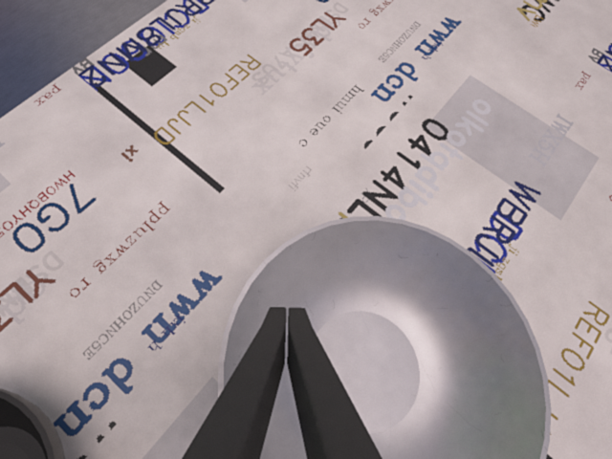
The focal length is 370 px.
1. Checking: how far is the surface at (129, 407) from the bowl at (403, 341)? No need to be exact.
19 cm.
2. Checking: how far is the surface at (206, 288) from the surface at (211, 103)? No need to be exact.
17 cm.
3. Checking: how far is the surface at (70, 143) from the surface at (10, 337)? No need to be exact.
15 cm.
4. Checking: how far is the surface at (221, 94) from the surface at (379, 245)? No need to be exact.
20 cm.
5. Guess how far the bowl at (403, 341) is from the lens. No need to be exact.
27 cm.
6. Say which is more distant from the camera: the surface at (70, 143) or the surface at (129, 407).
The surface at (70, 143).
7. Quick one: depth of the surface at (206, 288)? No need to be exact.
27 cm.
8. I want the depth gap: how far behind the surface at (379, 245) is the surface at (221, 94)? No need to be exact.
7 cm.
